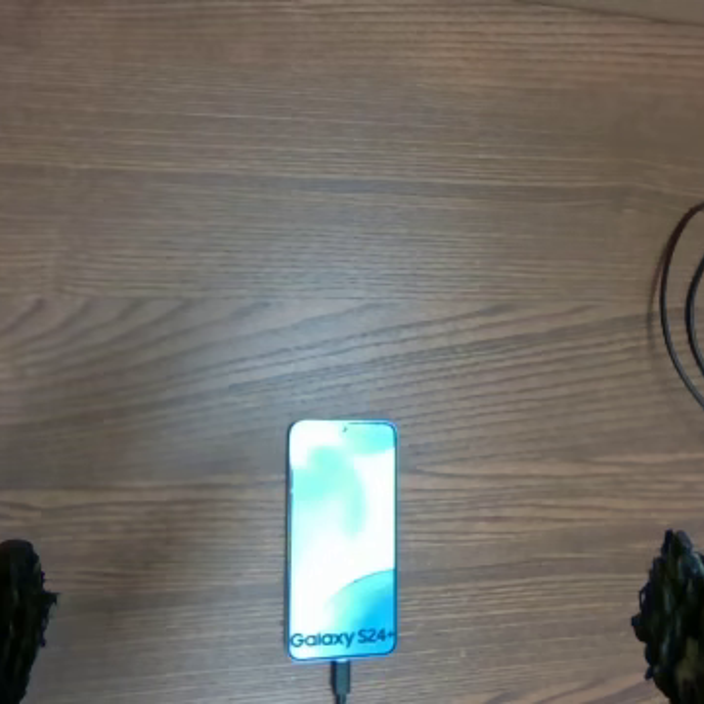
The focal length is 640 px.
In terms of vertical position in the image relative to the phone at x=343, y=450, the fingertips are further down.
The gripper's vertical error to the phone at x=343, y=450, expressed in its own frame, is 7 inches down.
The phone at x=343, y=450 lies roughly 14 inches from the fingertips.
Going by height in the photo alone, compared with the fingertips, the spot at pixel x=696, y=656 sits lower.
